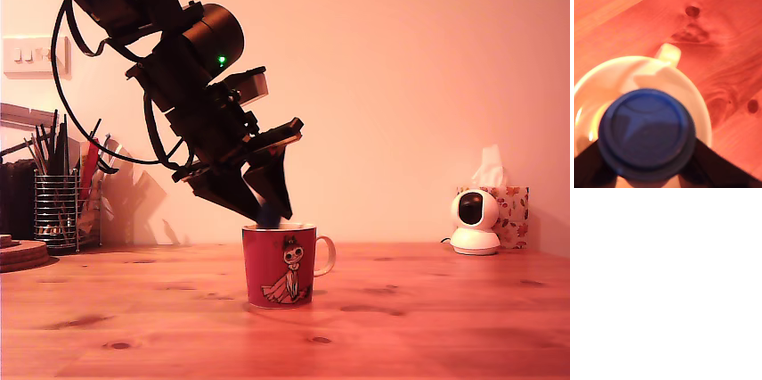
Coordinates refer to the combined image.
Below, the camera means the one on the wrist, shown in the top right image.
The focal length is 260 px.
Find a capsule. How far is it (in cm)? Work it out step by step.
Location: (646, 131)
Opposite edges: (597, 132), (696, 137)
Size in pixels = sqrt((696 - 597)^2 + (137 - 132)^2) = 99 px
Real size: about 3.4 cm
Distance = focal length * real size / size in pixels = 260 * 3.4 / 99 = 8.9 cm
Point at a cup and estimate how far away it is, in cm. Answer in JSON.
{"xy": [582, 106], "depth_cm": 14.9}
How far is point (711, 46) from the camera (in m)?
0.257
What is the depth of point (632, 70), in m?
0.153
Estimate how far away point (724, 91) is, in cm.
24.3
